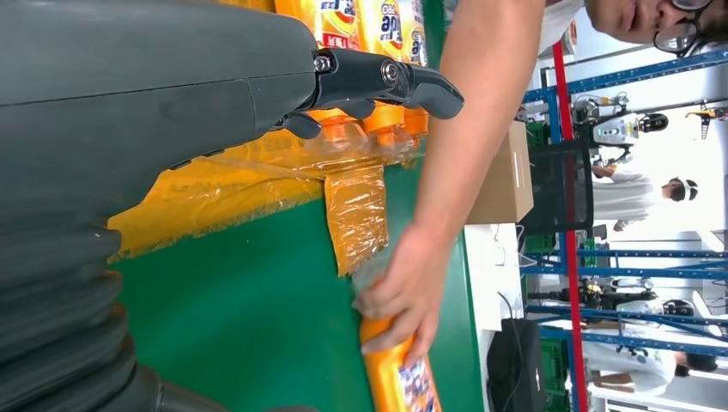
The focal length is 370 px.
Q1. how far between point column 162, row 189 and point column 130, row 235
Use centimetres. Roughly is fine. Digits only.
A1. 4

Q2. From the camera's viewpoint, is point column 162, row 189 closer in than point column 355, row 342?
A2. yes

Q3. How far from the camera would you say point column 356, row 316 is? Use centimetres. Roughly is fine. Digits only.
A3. 45

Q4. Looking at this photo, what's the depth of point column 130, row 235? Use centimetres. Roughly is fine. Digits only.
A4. 23

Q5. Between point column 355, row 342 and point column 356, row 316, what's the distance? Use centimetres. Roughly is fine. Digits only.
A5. 3

